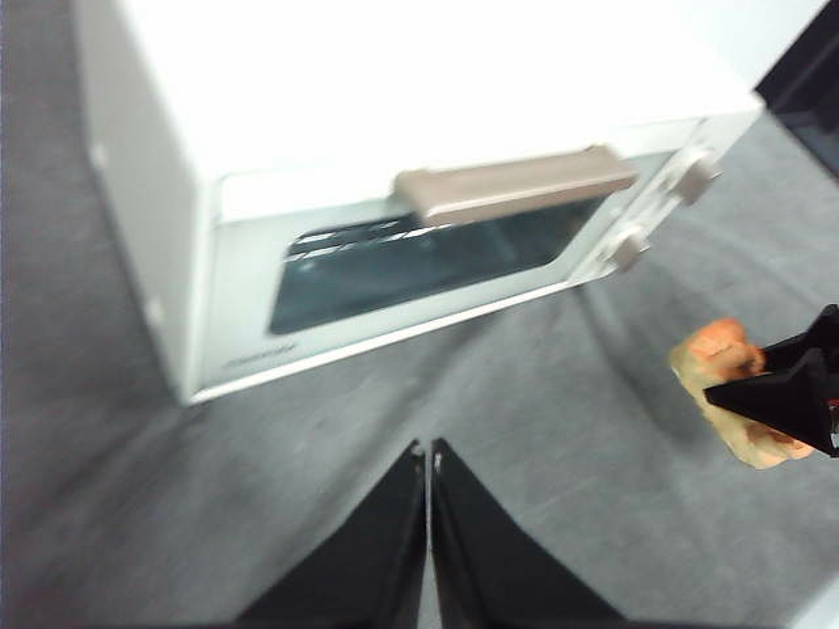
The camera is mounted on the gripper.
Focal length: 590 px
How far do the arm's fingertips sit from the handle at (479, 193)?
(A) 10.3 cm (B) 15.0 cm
B

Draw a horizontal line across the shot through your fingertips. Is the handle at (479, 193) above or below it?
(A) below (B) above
B

